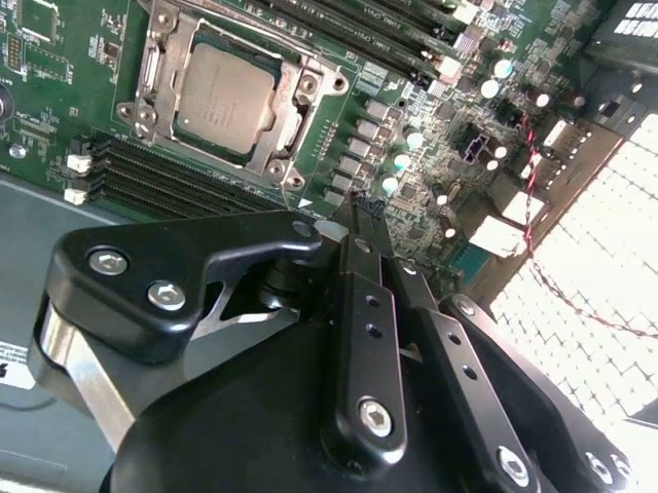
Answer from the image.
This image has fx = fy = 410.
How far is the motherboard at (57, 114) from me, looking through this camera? Around 20.9 centimeters.
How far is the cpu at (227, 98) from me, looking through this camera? Around 19.3 centimeters.
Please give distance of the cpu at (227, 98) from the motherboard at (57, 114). Around 9.5 centimeters.
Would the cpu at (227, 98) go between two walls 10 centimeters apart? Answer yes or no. Yes.
